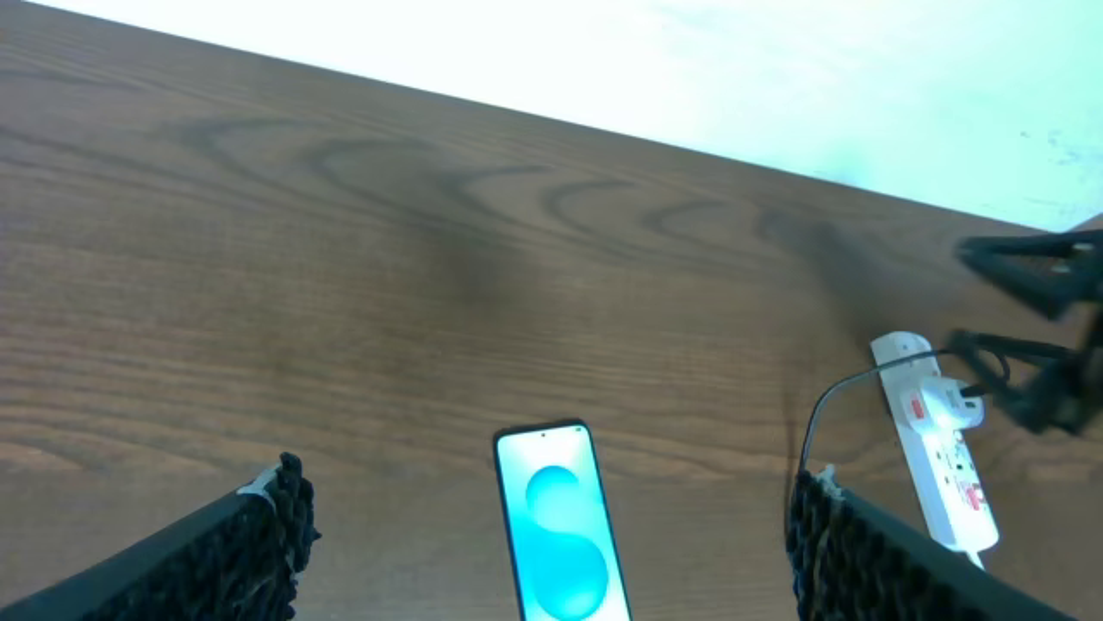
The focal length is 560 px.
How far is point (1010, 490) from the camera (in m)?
0.571
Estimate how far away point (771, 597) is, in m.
0.432
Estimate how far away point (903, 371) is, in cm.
55.2
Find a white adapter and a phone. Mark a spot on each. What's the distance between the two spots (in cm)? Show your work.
White adapter: pixel (936, 413), depth ≈ 50.2 cm
Phone: pixel (569, 580), depth ≈ 38.0 cm
Gap across the image ≈ 34.7 cm
Depth gap = 50.2 - 38.0 = 12.2 cm
Total distance = sqrt(gap across the image^2 + depth gap^2) = sqrt(34.7^2 + 12.2^2) = 36.8 cm
